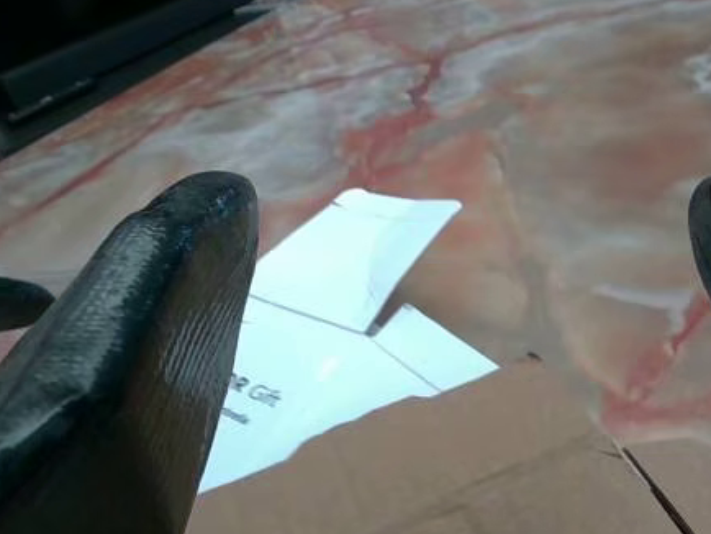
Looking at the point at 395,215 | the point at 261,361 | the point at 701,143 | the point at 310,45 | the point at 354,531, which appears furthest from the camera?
the point at 310,45

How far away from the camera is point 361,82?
496mm

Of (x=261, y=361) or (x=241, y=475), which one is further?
(x=261, y=361)

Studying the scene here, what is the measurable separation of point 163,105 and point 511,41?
0.31 m

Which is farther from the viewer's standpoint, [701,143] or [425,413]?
[701,143]

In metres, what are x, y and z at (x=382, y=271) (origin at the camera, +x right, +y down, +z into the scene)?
(0.009, 0.001, 0.228)

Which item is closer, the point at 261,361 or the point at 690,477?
the point at 690,477

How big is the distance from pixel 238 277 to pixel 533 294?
17.4 centimetres

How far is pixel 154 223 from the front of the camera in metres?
0.07

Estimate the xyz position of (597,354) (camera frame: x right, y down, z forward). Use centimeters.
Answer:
(7.8, 2.8, 21.5)

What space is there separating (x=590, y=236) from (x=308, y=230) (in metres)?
0.11

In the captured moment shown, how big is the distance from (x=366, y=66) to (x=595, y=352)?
1.218 feet

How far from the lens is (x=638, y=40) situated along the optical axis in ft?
1.39

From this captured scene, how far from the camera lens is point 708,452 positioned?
0.17 m

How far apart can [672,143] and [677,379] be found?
0.500 feet

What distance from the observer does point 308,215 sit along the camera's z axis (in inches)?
13.55

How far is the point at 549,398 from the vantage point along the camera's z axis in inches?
6.84

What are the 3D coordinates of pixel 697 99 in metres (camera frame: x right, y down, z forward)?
(0.179, -0.088, 0.338)

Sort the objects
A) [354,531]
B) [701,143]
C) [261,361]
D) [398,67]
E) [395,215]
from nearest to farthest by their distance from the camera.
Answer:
[354,531], [261,361], [395,215], [701,143], [398,67]

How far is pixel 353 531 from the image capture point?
15.7 cm

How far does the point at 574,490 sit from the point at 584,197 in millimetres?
166

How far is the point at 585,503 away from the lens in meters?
0.15

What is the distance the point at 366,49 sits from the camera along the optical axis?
567 mm
